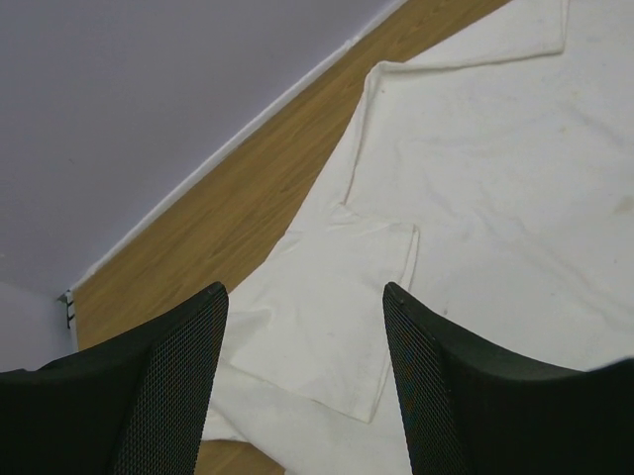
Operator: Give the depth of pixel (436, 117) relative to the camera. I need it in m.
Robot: It's about 0.431m away.
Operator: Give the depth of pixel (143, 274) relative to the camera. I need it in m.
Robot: It's about 0.538m away.
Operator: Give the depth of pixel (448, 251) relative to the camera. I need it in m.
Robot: It's about 0.351m away.
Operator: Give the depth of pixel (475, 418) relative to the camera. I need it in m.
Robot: It's about 0.063m away.
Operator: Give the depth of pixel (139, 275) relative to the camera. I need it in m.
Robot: It's about 0.541m away.
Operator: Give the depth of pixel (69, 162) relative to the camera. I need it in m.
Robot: It's about 0.516m away.
